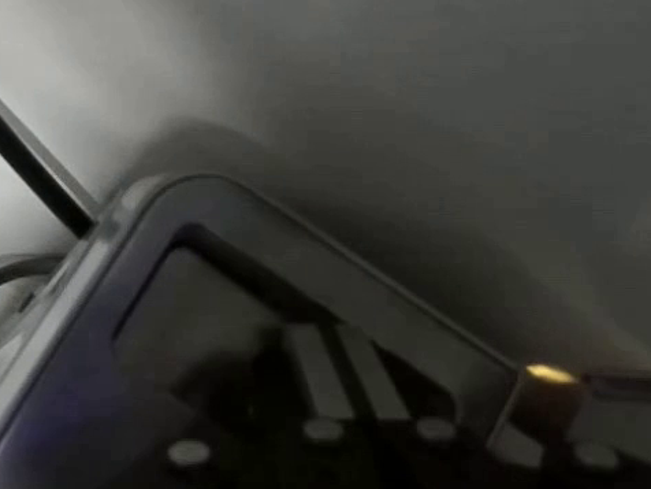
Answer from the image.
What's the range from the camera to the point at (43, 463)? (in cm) 14.4
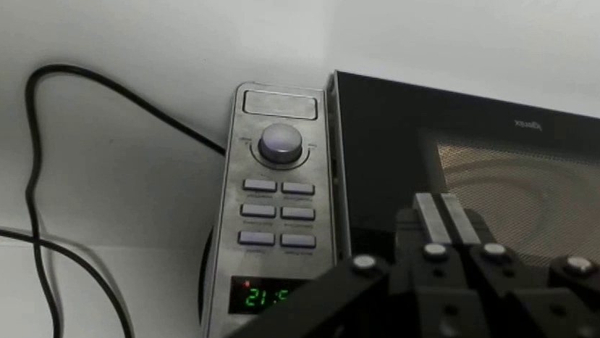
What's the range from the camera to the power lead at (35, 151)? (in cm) 50.4
